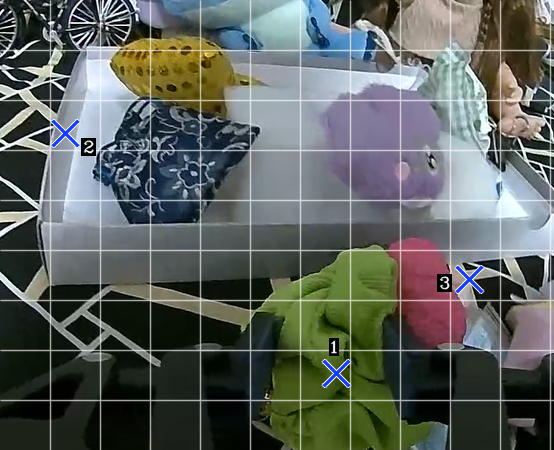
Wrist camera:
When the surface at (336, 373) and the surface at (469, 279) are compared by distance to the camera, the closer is the surface at (336, 373).
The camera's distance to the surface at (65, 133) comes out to 276 millimeters.
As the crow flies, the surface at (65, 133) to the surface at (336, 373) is 216 millimeters.
